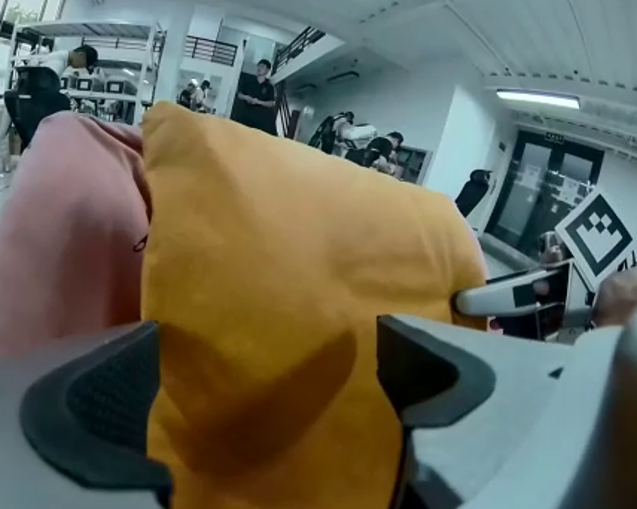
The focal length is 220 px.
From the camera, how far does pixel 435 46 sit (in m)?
2.291

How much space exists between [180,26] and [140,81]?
979 mm

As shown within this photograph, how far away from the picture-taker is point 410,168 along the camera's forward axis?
3266mm

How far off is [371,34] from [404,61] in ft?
2.641

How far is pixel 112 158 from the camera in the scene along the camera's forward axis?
13.4cm

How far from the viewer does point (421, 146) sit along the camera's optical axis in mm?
3086

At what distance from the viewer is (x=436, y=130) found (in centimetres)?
286.3

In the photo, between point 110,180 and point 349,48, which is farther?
point 349,48

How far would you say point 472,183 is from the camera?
214.0cm

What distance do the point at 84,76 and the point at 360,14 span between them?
355.0 centimetres

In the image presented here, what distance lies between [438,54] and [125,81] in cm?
424.5

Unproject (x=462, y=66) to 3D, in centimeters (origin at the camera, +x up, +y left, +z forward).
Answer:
(251.2, -219.9, 233.9)

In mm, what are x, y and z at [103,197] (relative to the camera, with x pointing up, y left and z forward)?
(38, 160, 118)

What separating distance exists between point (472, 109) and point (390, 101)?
1.355m

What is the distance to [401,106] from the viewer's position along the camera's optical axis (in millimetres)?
3228

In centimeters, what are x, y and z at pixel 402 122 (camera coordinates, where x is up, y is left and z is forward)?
(208.6, -145.9, 326.9)

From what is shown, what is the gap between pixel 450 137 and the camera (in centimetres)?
288.7

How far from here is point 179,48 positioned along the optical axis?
1.630m

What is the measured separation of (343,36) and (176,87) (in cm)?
248.6
